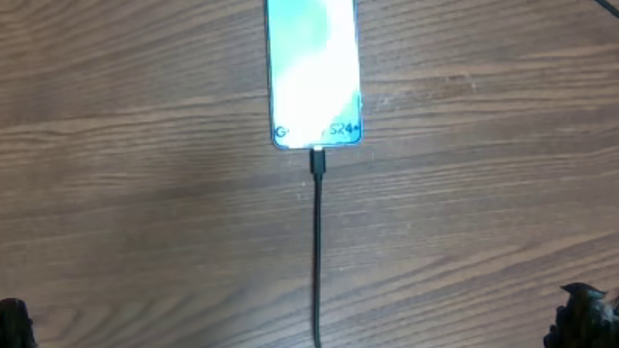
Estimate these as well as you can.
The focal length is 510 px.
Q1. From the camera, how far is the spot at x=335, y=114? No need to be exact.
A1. 43 centimetres

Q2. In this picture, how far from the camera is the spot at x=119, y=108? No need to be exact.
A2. 42 centimetres

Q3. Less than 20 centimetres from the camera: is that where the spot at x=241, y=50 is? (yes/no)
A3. no

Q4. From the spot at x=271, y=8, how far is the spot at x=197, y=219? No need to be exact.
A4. 19 centimetres

